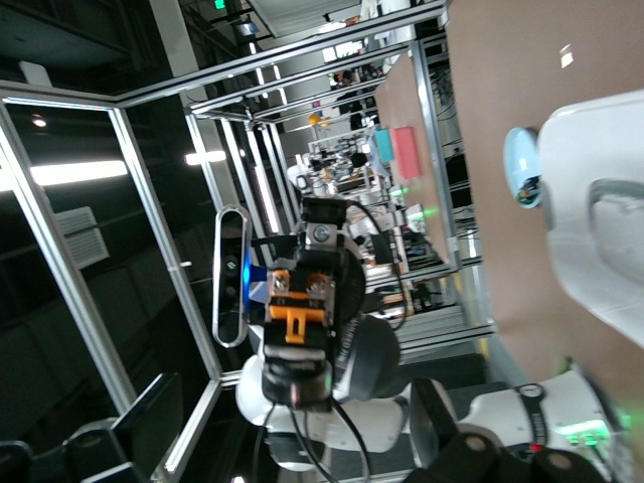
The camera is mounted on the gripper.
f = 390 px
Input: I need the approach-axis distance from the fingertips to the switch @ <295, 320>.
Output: Roughly 0.120 m.
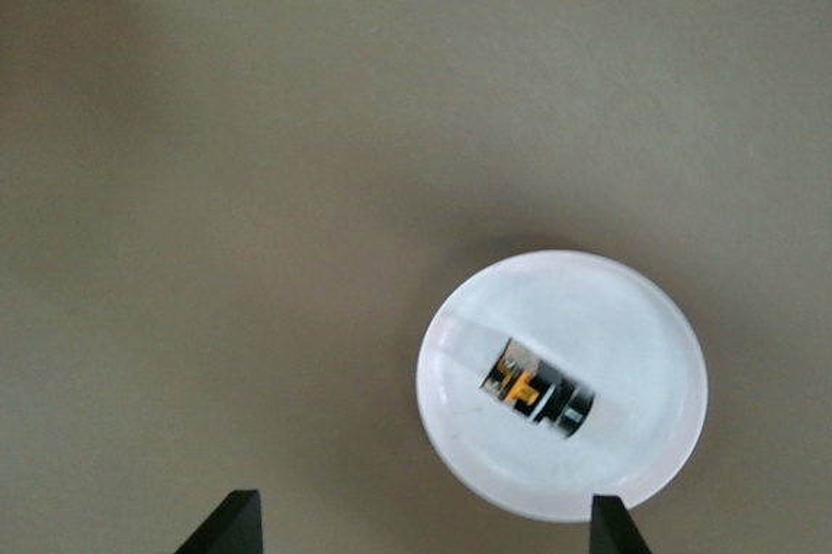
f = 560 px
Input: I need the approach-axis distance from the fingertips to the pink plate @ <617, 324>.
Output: Roughly 0.192 m.
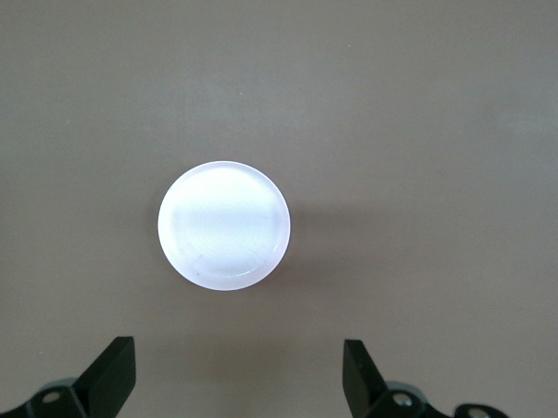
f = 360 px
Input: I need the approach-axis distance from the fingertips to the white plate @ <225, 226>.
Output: Roughly 0.351 m.
